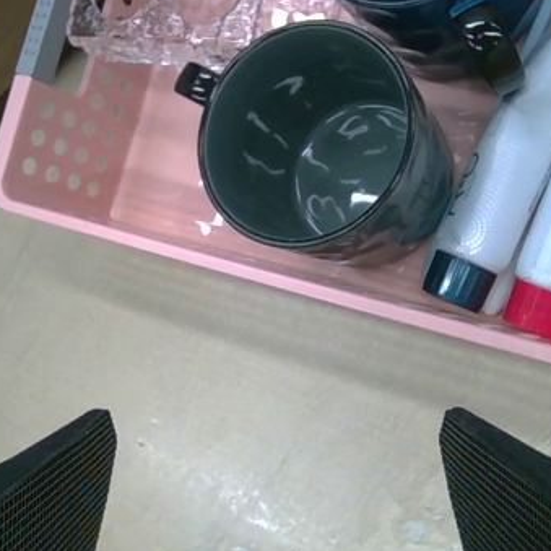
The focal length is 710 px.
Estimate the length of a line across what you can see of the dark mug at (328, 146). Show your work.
Actual span ≈ 9.0 cm
Edges: (208, 194), (425, 109)
Span in pixels = √((425 − 208)² + (194 − 109)²) = 233 px
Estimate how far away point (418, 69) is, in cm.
33.2
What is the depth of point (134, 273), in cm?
39.6
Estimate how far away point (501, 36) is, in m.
0.256
